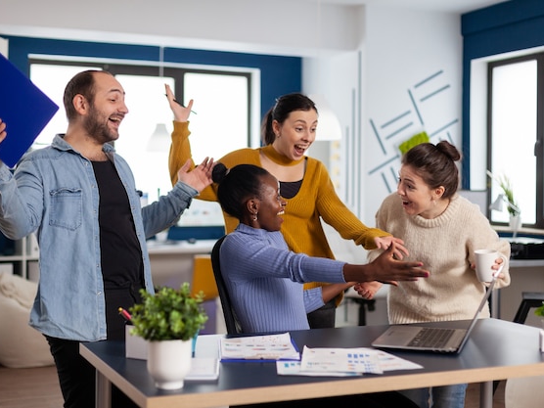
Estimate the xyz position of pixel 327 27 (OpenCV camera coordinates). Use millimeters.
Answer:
(442, -1409, 6490)

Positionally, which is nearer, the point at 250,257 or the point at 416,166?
the point at 250,257

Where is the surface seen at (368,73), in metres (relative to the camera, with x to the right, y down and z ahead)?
(0.77, -1.04, 6.46)

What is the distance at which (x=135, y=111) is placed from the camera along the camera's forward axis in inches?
285

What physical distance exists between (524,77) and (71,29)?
3.47 meters

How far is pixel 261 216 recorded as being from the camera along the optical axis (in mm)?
2524

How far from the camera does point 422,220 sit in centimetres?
294

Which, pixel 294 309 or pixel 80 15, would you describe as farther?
pixel 80 15

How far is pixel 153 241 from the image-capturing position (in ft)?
23.0

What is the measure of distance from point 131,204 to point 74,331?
448 millimetres

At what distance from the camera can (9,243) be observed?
6.58 metres

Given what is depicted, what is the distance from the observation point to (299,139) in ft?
10.3

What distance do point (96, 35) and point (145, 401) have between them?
4634 millimetres

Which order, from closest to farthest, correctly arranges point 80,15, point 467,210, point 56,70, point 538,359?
point 538,359, point 467,210, point 80,15, point 56,70

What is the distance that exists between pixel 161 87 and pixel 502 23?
119 inches

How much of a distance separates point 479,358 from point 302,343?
0.49 m

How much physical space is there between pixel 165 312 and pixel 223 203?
0.81 metres

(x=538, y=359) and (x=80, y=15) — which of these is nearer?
(x=538, y=359)

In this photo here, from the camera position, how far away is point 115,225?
255 centimetres

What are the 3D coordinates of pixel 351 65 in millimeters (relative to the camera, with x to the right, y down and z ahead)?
(657, -1145, 6680)

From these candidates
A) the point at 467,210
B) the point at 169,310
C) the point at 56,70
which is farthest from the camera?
the point at 56,70

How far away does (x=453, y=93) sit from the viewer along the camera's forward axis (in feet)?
22.1

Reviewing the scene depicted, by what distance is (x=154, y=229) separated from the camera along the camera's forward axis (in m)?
2.87
